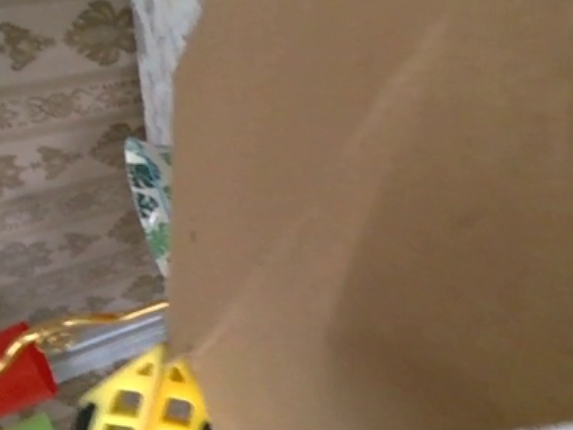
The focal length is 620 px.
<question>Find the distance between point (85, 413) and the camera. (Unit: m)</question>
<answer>The distance from the camera to point (85, 413) is 0.229 m.</answer>
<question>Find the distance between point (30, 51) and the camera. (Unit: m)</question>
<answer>The distance from the camera to point (30, 51) is 0.565 m.</answer>
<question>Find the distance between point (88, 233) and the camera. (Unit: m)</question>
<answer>The distance from the camera to point (88, 233) is 0.771 m.</answer>
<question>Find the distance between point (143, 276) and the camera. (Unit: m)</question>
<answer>The distance from the camera to point (143, 276) is 0.887 m.</answer>
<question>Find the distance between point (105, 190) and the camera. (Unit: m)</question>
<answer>The distance from the camera to point (105, 190) is 0.731 m.</answer>
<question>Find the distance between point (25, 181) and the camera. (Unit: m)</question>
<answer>The distance from the camera to point (25, 181) is 0.670 m.</answer>
